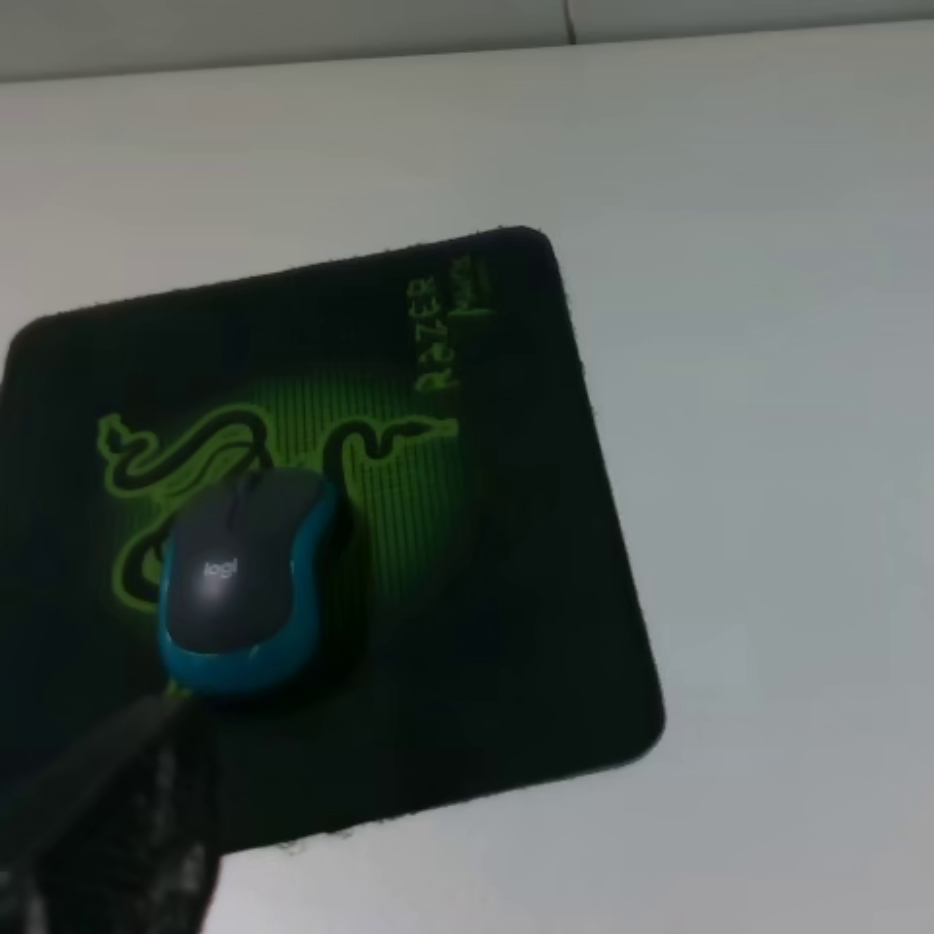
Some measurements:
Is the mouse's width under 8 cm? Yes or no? yes
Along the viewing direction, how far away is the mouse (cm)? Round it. 40
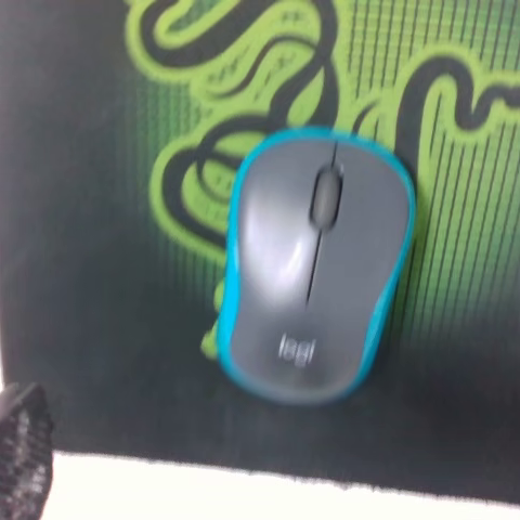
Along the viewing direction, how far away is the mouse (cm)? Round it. 20
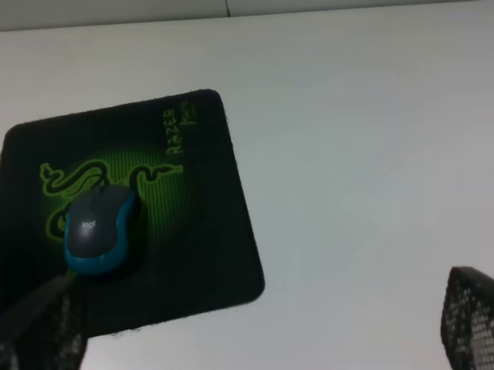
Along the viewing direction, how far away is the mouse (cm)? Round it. 40
